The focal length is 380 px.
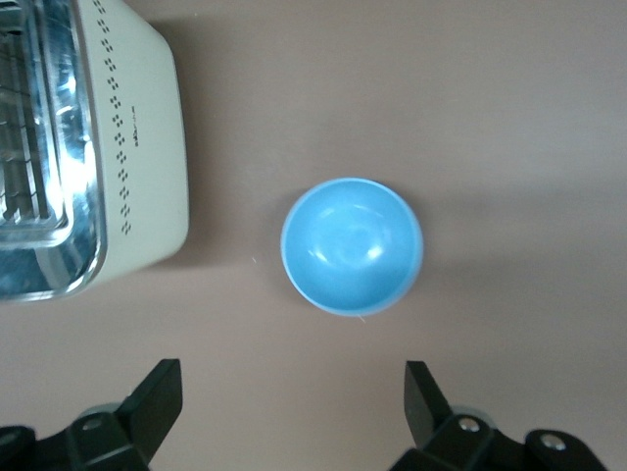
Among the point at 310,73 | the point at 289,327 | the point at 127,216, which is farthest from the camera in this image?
the point at 289,327

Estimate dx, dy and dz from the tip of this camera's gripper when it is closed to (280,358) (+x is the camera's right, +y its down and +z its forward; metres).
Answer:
(-0.032, 0.077, 0.280)

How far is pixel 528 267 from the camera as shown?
1.358ft

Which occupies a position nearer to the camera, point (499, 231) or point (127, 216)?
point (127, 216)

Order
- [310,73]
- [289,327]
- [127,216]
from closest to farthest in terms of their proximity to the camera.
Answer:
1. [127,216]
2. [310,73]
3. [289,327]

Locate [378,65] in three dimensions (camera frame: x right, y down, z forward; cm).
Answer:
(6.5, -18.3, 39.6)

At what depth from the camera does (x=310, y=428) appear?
1.485 feet

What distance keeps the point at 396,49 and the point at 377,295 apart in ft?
0.840

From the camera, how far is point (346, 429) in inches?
17.73

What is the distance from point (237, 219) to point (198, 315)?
0.403ft

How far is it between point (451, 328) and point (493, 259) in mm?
90

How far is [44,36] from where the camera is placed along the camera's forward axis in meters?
0.241

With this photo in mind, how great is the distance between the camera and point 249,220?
0.426 m

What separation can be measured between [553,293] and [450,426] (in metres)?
0.383

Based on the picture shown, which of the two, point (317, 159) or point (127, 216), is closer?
point (127, 216)

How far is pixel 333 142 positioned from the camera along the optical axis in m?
0.410

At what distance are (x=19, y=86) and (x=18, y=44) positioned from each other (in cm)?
2.9

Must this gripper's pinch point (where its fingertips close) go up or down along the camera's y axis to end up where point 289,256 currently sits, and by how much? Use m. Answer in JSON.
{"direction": "up", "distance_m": 0.045}

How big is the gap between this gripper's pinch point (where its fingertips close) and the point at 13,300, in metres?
0.230

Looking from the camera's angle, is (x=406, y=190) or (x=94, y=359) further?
(x=94, y=359)

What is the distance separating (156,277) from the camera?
43.9 cm

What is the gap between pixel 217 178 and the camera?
42.1 centimetres

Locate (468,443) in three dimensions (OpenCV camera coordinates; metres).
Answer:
(0.039, 0.052, 0.097)

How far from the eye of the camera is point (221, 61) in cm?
40.4

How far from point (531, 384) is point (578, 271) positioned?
138mm

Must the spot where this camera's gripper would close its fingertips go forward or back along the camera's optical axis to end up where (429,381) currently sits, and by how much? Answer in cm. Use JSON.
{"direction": "back", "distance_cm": 3.4}

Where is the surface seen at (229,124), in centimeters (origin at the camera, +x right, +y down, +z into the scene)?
(-9.4, -12.6, 41.2)
